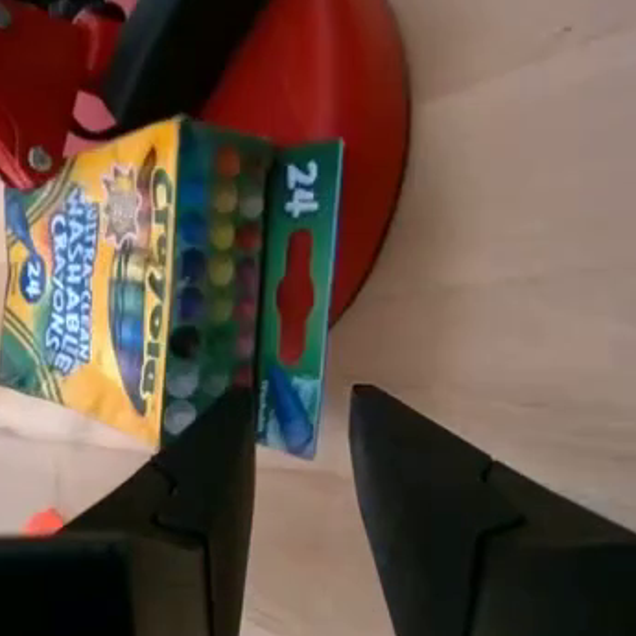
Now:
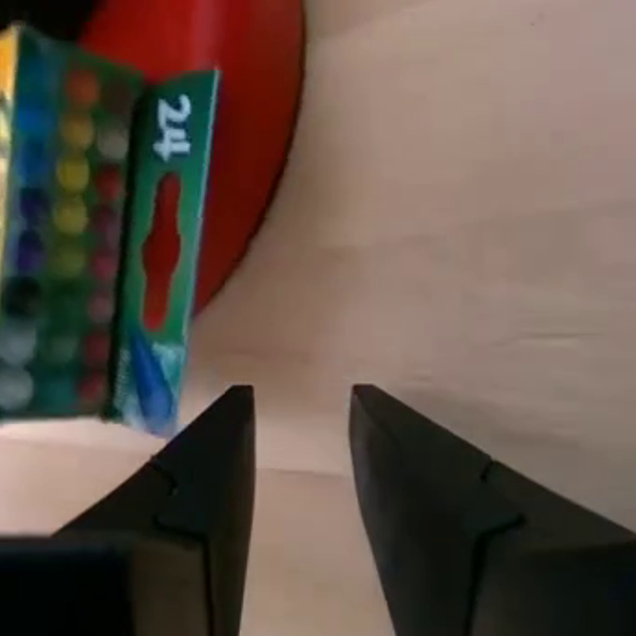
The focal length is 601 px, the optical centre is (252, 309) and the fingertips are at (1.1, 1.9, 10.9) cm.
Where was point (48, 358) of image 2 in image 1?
[207, 392]
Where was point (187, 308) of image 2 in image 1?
[322, 348]
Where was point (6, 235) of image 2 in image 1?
[172, 291]
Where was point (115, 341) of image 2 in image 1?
[256, 374]
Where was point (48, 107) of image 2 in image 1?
[204, 183]
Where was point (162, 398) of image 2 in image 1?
[302, 425]
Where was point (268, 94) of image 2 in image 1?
[379, 153]
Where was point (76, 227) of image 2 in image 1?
[225, 280]
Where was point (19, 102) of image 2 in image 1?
[181, 180]
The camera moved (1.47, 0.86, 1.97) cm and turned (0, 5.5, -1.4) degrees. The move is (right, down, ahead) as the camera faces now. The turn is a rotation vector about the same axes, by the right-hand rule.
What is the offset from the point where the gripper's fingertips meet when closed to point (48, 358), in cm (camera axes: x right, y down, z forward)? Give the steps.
Match in image 1: (207, 392)
Lens distortion: small
Corrected for the turn = (207, 392) rotated by (0, -5.5, 1.4) degrees = (146, 391)
Shift in x = 146 − 48 = 98 px
Pixels from centre = 146 − 252 = -106 px
Depth = (focal length × move right − pixels from centre × move ahead) / shift = (601 × 1.47 − (-106) × 1.97) / 98 = (883.47 − (-208.82)) / 98 = 1092.29 / 98 = 11.1 cm
Right of the camera = (x − centre x) × depth / focal length = (48 − 252) × 11.1 / 601 = -3.8 cm
Down from the camera = (y − centre y) × depth / focal length = (358 − 309) × 11.1 / 601 = 0.9 cm
From the fingertips = (right, down, depth) − fingertips = (-3.8, 0.9, 11.1) − (1.1, 1.9, 10.9) = (-4.9, -1.0, 0.2) cm
Would closing now pinch that exact spot? maybe
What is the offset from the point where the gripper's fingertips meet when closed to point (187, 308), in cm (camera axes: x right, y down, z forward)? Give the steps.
Match in image 1: (322, 348)
Lens distortion: small
Corrected for the turn = (322, 348) rotated by (0, -5.5, 1.4) degrees = (263, 349)
Shift in x = 263 − 187 = 76 px
Pixels from centre = 263 − 252 = 11 px
Depth = (focal length × move right − pixels from centre × move ahead) / shift = (601 × 1.47 − 11 × 1.97) / 76 = (883.47 − 21.67) / 76 = 861.8 / 76 = 11.3 cm
Right of the camera = (x − centre x) × depth / focal length = (187 − 252) × 11.3 / 601 = -1.2 cm
Down from the camera = (y − centre y) × depth / focal length = (308 − 309) × 11.3 / 601 = 0.0 cm
From the fingertips = (right, down, depth) − fingertips = (-1.2, 0.0, 11.3) − (1.1, 1.9, 10.9) = (-2.3, -1.9, 0.4) cm
Would closing now pinch that exact spot? maybe
